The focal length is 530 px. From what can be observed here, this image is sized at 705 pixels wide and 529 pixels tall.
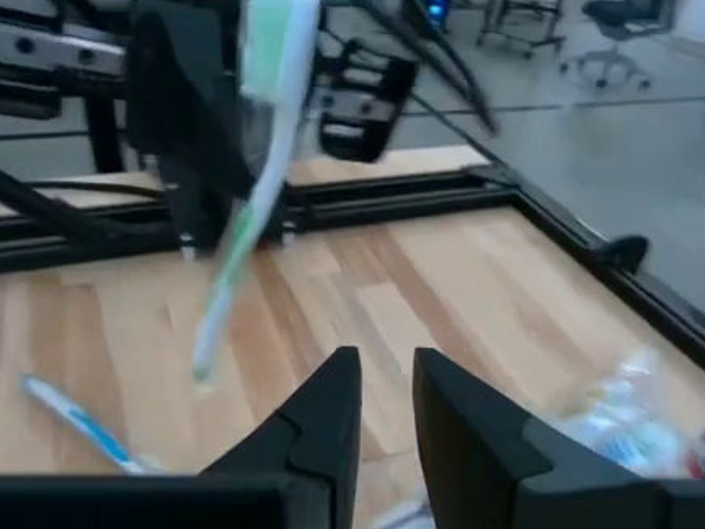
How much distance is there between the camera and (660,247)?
2435mm

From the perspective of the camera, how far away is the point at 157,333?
17.56 inches

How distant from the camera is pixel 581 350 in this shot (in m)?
0.496

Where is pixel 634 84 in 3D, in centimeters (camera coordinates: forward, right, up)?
(444.4, 230.6, 147.7)

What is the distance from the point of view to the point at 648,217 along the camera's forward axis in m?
2.648

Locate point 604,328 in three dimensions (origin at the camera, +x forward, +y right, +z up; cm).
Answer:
(52.4, 24.6, -6.3)

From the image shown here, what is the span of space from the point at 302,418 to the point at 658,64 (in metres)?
5.917

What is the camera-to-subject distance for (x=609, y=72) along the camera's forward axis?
4.632m

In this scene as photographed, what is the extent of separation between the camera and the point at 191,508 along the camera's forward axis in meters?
0.035

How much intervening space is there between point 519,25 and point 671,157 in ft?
8.004

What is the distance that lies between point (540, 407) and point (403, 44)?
1.038 feet

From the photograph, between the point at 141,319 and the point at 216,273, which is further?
the point at 216,273

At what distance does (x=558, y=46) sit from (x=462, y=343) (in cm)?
525.8

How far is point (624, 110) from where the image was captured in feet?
12.851

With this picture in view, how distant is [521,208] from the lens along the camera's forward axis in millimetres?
692

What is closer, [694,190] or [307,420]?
[307,420]

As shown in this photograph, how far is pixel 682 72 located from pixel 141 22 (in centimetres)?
578.1

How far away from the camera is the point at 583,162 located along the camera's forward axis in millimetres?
3108

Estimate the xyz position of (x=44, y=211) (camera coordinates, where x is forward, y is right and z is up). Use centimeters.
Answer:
(46.9, -27.8, 4.8)

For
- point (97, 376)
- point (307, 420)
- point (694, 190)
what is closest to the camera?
point (307, 420)

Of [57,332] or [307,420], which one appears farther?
[57,332]

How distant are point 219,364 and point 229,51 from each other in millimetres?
289

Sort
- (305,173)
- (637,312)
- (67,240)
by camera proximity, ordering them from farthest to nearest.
1. (305,173)
2. (637,312)
3. (67,240)
